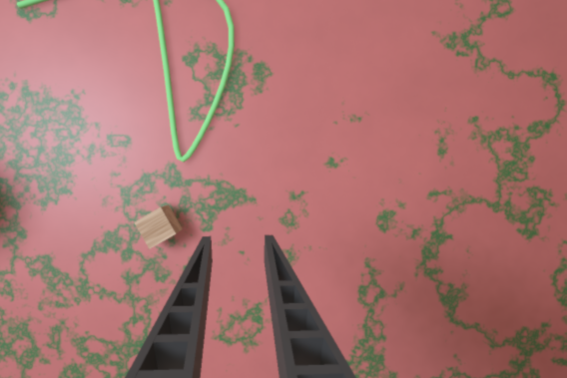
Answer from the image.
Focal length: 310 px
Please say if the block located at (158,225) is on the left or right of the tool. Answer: Left.
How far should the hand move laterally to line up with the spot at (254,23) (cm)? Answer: 1.7 centimeters right.
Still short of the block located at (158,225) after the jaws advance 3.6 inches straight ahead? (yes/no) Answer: Yes.
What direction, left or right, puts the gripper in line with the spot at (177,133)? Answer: Left.
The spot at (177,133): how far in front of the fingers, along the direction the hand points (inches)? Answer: About 6.9 inches.
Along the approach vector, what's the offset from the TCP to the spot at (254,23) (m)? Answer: About 0.210 meters.
